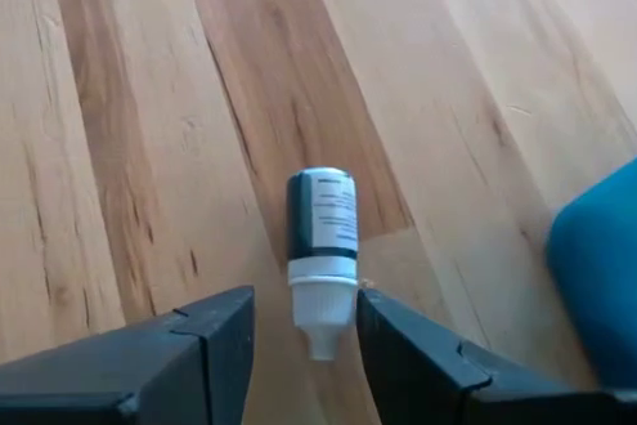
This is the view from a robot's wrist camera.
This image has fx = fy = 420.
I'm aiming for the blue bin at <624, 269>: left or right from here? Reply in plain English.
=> It's right for the blue bin at <624, 269>.
